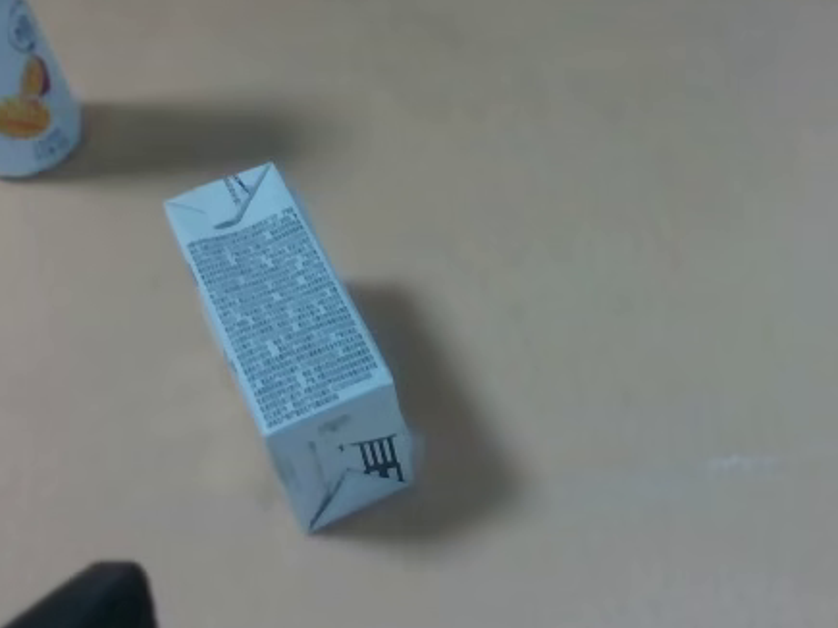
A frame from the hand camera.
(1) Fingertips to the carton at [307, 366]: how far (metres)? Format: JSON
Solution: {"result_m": 0.252}
